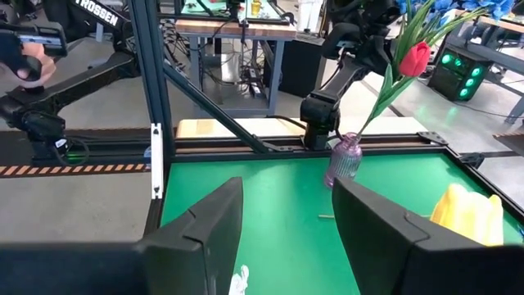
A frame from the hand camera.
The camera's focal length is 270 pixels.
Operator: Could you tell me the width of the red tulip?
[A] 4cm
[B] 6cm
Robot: [A] 4cm
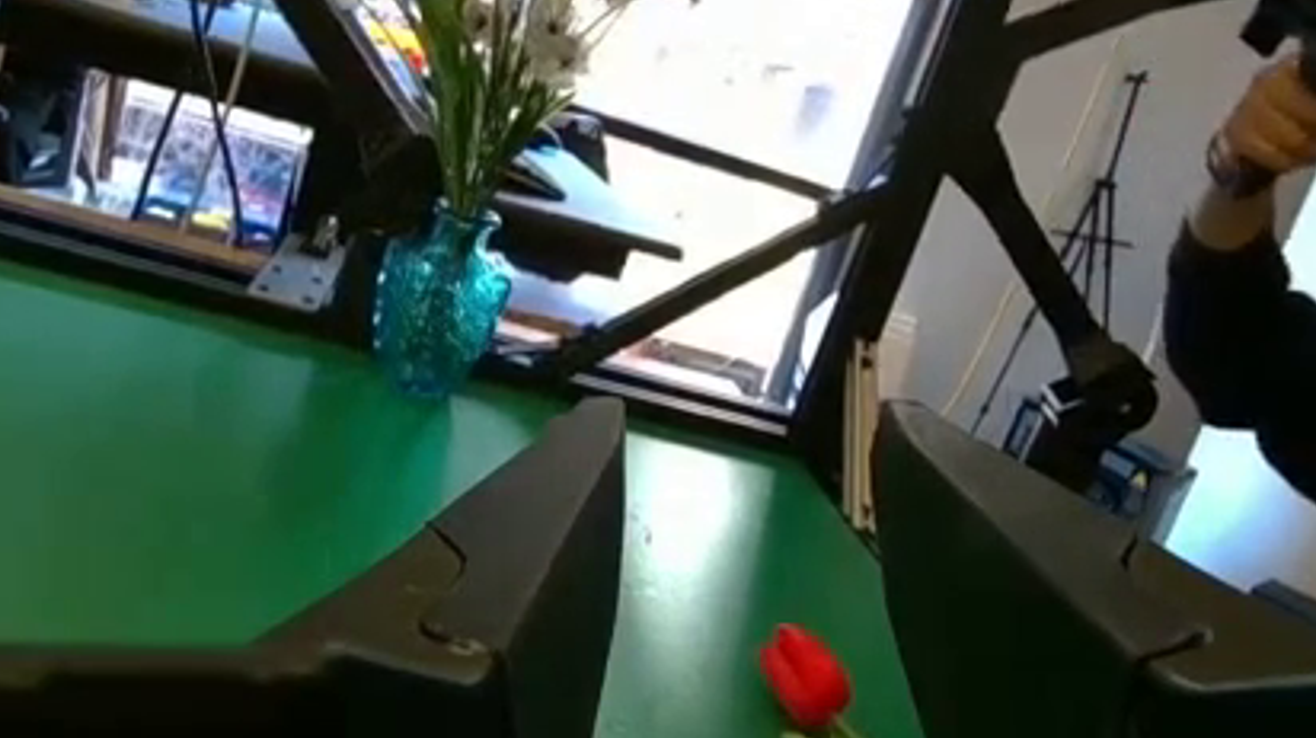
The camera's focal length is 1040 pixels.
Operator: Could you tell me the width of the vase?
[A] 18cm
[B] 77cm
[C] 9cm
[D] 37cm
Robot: [C] 9cm
